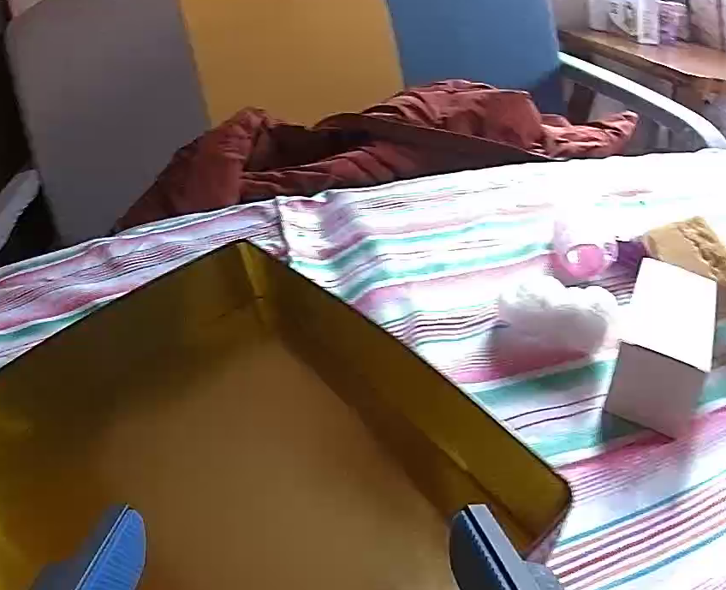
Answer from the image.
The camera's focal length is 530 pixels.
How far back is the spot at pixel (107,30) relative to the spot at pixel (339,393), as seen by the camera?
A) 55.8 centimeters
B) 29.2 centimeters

A)

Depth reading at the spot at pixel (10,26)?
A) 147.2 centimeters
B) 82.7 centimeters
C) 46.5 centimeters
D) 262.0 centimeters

B)

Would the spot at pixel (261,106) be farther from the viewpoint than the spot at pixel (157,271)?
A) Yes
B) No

A)

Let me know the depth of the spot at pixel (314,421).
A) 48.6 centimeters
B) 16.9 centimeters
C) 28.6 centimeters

C)

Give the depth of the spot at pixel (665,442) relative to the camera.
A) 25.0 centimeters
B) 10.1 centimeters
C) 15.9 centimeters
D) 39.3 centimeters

A)

